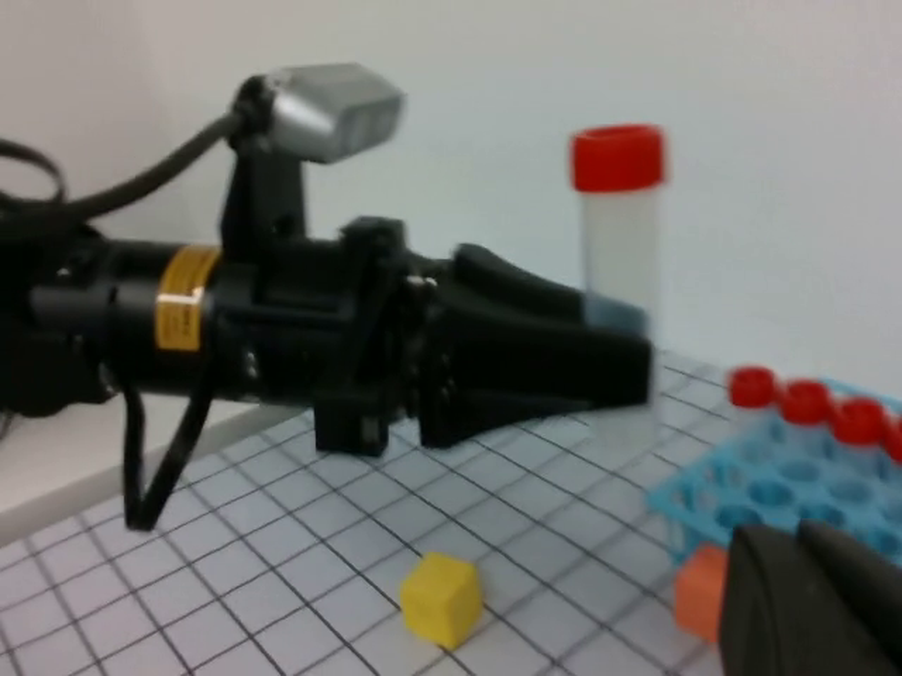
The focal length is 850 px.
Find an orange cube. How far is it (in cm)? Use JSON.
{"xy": [701, 590], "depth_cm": 43.3}
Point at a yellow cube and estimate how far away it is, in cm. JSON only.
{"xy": [441, 600], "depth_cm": 44.2}
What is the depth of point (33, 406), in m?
0.298
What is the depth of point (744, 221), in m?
0.629
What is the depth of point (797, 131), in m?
0.575
